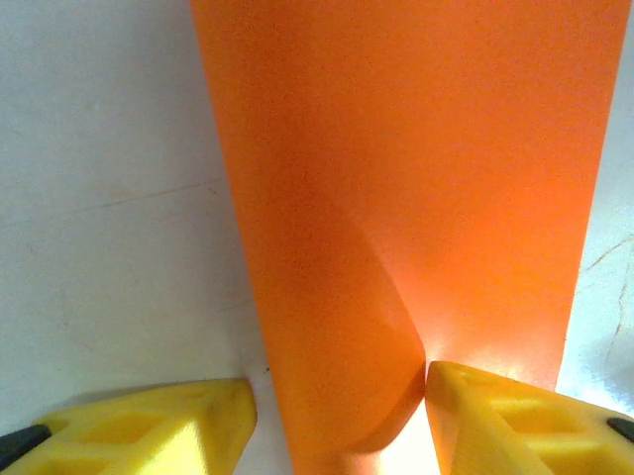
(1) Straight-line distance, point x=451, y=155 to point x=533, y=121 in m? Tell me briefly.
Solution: approx 0.022 m
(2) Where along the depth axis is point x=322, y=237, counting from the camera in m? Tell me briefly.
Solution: Estimated at 0.076 m.
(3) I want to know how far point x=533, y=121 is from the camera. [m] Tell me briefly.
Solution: 0.084 m from the camera.
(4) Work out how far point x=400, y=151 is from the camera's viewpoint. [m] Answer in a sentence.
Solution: It's roughly 0.076 m from the lens.
